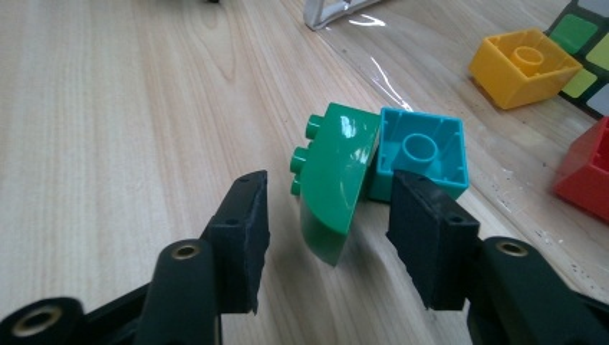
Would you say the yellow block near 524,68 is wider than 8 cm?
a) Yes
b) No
b) No
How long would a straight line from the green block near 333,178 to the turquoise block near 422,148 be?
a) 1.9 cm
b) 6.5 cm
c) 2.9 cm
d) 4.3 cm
d) 4.3 cm
